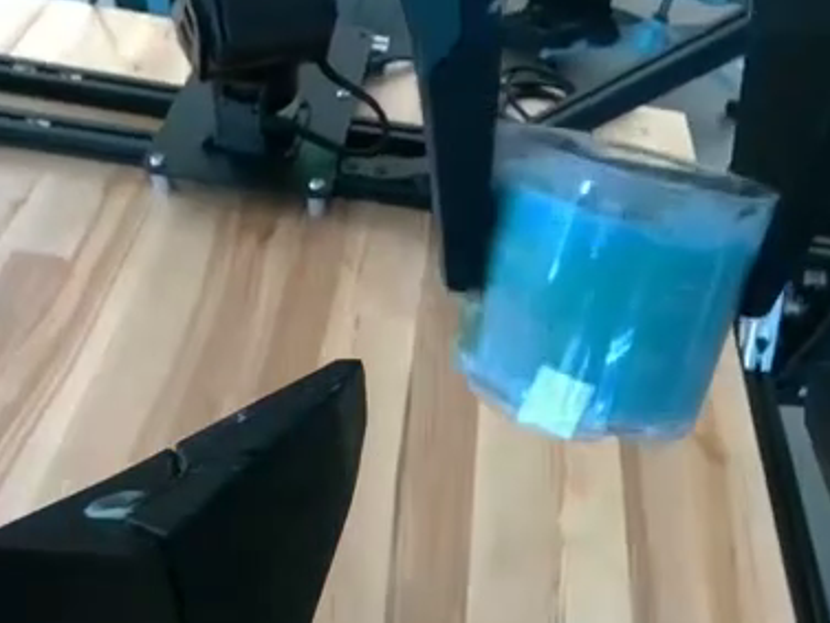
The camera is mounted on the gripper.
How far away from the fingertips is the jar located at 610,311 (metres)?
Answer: About 0.015 metres.
